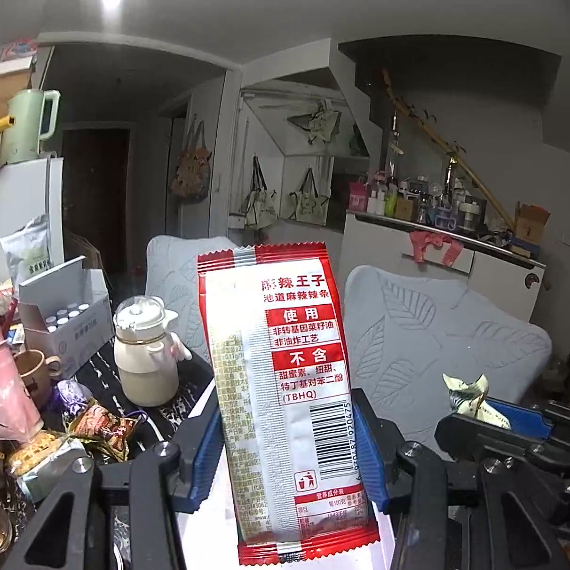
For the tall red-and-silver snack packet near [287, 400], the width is 48 mm.
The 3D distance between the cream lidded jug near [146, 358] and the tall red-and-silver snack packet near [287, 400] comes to 326 mm.
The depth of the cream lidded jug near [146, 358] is 363 mm.
